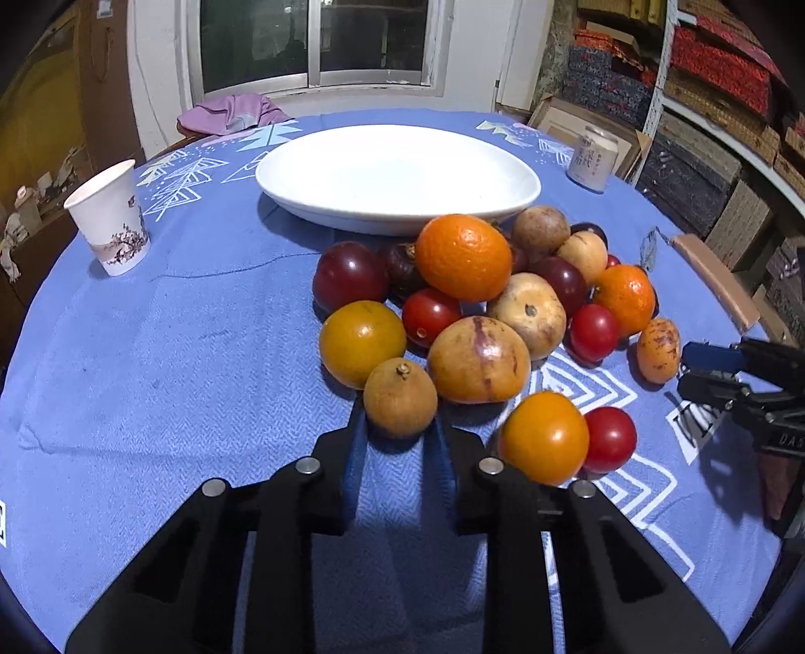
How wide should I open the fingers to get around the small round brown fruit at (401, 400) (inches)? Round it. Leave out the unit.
1
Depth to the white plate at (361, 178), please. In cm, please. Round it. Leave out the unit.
27
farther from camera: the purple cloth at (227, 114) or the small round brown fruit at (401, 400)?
purple cloth
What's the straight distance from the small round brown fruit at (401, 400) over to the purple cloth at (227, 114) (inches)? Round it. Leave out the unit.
45
